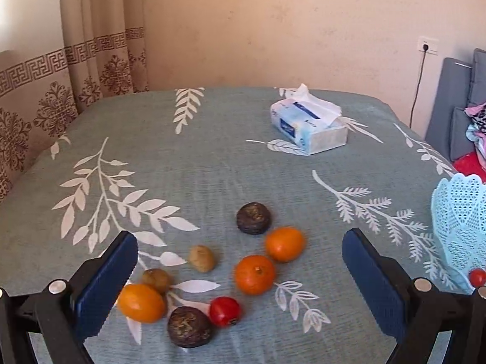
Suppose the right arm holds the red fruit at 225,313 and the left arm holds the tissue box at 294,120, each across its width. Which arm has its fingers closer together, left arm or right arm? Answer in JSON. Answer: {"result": "right arm"}
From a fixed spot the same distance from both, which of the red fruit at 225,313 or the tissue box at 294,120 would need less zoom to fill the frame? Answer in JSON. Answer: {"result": "the tissue box"}
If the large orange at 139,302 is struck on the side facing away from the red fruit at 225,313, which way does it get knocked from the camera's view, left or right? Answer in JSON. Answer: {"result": "right"}
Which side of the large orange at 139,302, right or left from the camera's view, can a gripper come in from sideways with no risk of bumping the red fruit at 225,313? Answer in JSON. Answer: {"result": "left"}
